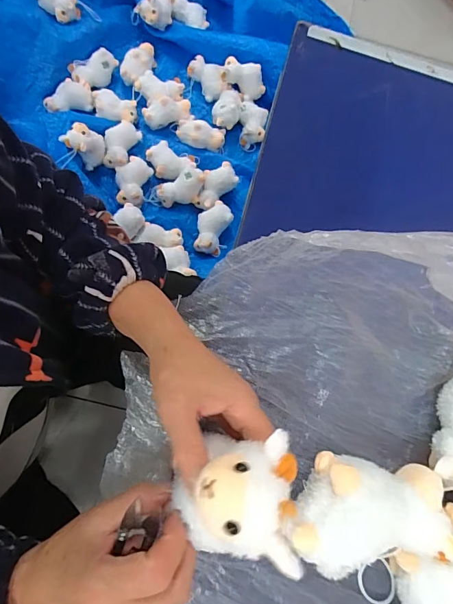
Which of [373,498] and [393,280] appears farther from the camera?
[393,280]

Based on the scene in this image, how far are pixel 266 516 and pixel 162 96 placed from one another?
937mm

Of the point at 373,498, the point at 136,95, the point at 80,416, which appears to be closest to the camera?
the point at 373,498

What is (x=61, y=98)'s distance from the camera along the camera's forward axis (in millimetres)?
856

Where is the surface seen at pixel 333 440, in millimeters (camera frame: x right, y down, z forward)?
(91, 118, 345)

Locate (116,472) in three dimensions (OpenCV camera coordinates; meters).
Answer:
(-0.090, 0.137, 0.309)

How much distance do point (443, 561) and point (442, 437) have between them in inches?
3.40

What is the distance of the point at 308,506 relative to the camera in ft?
0.97

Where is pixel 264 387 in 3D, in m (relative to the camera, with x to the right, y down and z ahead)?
(0.032, 0.074, 0.341)

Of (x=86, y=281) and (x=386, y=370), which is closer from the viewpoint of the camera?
(x=86, y=281)

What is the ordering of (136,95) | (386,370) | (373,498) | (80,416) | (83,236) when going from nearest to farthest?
(373,498) < (83,236) < (386,370) < (80,416) < (136,95)

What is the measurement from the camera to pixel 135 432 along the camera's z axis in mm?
321

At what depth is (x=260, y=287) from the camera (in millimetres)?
356

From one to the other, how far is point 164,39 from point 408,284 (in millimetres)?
929

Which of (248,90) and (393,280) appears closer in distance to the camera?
(393,280)

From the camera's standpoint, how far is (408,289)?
385 millimetres

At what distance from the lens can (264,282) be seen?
0.36m

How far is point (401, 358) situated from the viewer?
14.73 inches

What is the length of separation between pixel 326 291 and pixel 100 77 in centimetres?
86.0

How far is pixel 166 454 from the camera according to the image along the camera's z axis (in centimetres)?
31.9

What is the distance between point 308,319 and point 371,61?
0.32m

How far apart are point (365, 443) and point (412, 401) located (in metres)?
0.06

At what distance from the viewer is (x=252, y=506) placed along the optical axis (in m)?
0.21
